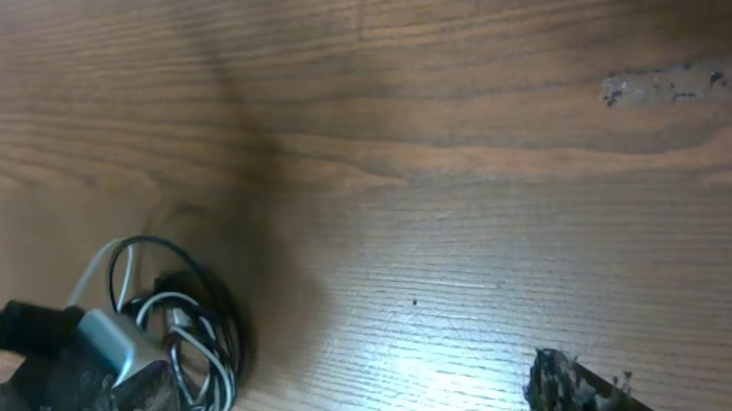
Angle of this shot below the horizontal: 67°
